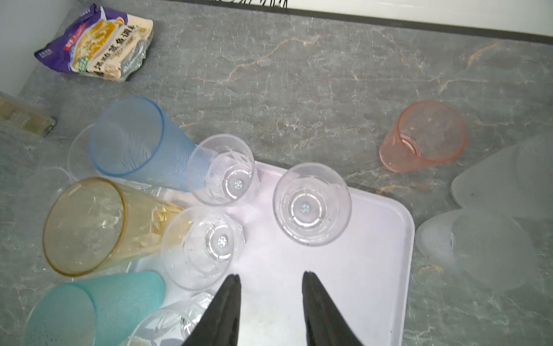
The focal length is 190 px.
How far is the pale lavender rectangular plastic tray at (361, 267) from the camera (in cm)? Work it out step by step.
Physical size ~ 23.2 cm
Opposite edges: (241, 254), (411, 254)
Size in pixels = 411 - 241 = 170 px
Depth = focal length * physical size / size in pixels = 190 * 23.2 / 170 = 25.9 cm
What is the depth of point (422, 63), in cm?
33.3
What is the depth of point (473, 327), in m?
0.239
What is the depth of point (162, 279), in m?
0.296
